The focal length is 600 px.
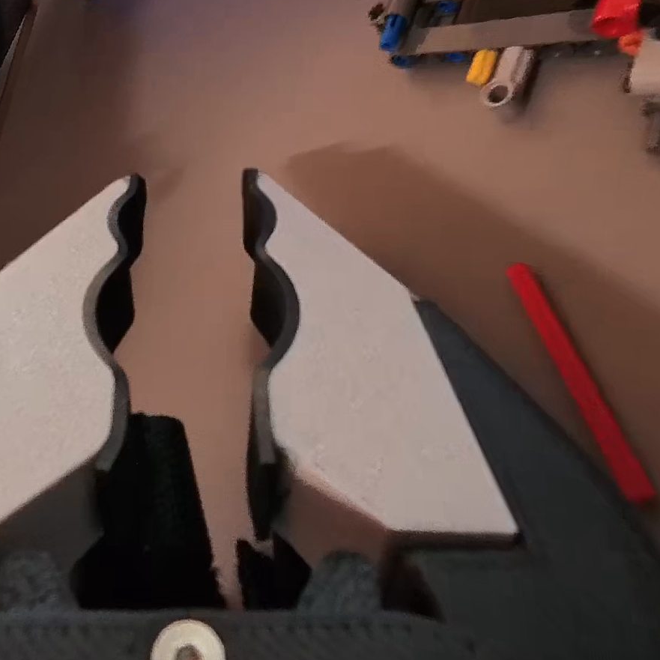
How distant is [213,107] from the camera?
219mm

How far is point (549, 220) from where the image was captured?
0.464 ft

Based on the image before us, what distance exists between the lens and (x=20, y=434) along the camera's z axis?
69 millimetres

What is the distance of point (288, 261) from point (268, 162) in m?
0.102

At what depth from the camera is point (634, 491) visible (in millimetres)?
118

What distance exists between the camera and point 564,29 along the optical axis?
0.461 feet

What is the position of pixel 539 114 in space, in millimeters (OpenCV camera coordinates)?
(47, -51, 149)

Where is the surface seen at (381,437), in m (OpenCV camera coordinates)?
(0.005, 0.012, 0.078)

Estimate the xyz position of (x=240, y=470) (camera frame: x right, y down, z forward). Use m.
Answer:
(-0.026, 0.036, 0.166)

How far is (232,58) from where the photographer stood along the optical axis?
222 millimetres

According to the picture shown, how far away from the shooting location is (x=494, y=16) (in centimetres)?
15.1

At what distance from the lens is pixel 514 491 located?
76mm

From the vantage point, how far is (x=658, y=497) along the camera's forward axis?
0.120m
